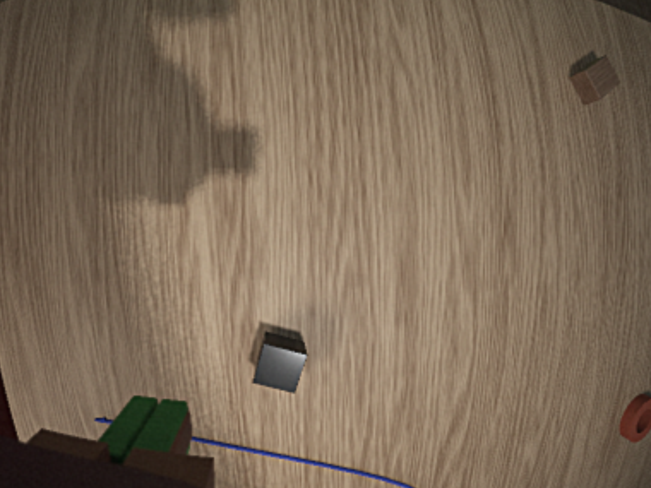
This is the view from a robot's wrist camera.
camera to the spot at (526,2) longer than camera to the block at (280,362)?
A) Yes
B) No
A) Yes
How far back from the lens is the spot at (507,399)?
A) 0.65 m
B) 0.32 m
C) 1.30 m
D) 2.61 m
B) 0.32 m
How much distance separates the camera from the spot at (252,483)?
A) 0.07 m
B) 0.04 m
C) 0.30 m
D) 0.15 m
C) 0.30 m
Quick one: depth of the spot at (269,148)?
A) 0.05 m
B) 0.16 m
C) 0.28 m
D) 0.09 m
C) 0.28 m
